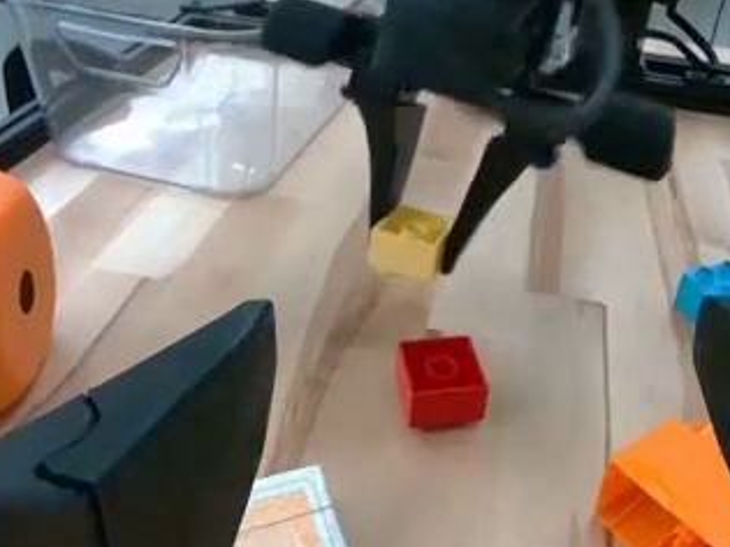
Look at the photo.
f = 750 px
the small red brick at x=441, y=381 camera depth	30.3 cm
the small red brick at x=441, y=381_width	3.6 cm
